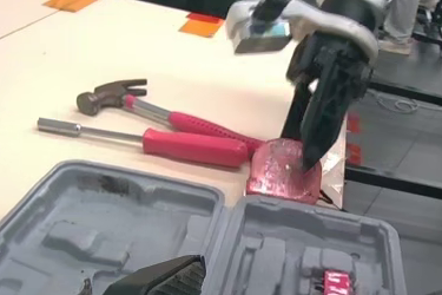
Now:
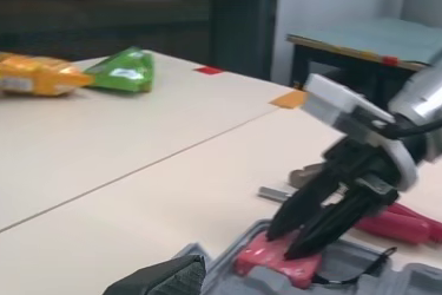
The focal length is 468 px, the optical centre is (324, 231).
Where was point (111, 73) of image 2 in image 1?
out of view
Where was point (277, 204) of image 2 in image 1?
[67, 141]
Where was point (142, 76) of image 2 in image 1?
out of view
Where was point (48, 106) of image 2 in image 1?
out of view
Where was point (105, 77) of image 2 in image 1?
out of view
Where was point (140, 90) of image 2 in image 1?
out of view
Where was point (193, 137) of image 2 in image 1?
out of view
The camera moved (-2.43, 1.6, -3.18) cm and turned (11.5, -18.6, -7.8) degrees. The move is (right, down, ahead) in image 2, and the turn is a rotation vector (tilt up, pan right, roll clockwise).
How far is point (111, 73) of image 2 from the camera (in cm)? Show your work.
Match in image 1: out of view, so can't triangulate
Depth by eye ≈ 66.5 cm
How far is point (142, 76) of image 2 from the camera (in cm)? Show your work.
Match in image 1: out of view, so can't triangulate
Depth by eye ≈ 68.1 cm
